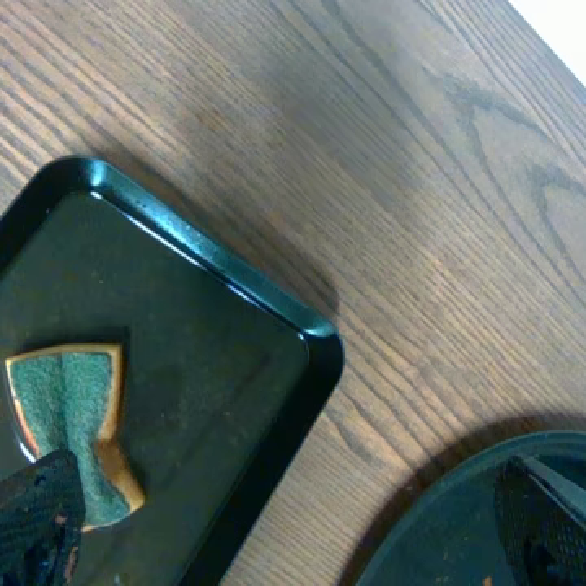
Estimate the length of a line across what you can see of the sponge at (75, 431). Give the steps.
Actual size ≈ 9.2 cm
Edges: (61, 345), (91, 528)
Size in pixels = √((91 − 61)² + (528 − 345)²) = 185 px
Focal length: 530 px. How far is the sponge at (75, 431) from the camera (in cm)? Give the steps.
Depth = focal length × actual size ÷ size in pixels = 530 × 9.2 ÷ 185 = 26.4 cm
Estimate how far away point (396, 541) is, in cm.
33.2
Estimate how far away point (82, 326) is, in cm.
28.9
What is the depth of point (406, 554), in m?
0.338
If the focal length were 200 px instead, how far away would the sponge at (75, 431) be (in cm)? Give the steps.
Depth = focal length × actual size ÷ size in pixels = 200 × 9.2 ÷ 185 = 9.9 cm
